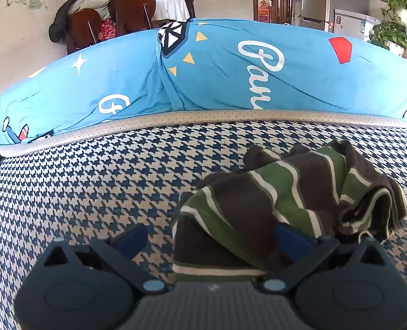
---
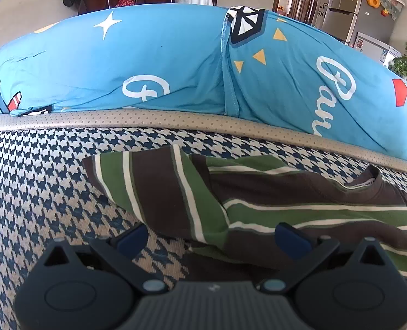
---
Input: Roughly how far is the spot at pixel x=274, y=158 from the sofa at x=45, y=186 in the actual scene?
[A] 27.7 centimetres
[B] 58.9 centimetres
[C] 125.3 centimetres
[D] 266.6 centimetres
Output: A
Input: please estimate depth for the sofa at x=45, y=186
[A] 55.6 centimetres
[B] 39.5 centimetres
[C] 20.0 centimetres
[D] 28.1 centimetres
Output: C
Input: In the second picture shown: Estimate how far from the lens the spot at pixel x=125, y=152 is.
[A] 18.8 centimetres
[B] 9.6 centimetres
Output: A
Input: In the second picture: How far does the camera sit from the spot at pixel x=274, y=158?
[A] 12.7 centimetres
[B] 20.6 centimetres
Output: B
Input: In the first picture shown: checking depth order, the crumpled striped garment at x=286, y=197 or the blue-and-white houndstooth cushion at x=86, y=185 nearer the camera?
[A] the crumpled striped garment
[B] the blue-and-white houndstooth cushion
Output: A
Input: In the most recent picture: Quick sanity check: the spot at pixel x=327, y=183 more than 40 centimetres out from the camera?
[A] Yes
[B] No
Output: B
